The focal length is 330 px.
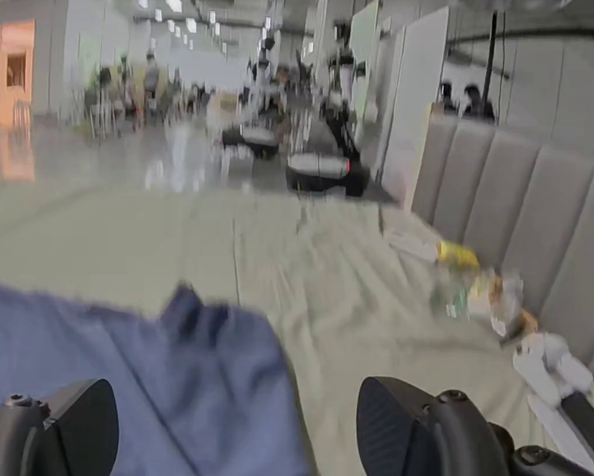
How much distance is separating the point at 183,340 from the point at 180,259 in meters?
0.234

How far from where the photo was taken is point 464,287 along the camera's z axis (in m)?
0.651

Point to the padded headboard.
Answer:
(589, 264)

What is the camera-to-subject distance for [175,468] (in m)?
0.239

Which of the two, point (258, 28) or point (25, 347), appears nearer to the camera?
point (25, 347)

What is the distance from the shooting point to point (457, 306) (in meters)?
0.586

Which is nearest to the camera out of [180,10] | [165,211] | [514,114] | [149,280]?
[149,280]

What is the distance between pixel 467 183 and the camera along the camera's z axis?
0.840 m

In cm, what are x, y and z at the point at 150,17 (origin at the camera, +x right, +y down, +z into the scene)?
(-292.9, -477.2, 556.4)

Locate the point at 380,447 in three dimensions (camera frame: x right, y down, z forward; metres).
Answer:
(0.023, 0.053, 0.073)

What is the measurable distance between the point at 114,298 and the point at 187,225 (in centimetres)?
30.9

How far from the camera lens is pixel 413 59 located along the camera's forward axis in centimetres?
276.9

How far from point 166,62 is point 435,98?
230.34 inches

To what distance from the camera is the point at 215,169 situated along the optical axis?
11.233ft

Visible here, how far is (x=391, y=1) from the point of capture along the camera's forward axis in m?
5.302

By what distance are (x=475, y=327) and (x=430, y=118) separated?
748mm

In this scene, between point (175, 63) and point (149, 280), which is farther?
point (175, 63)

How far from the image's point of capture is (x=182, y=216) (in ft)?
2.488
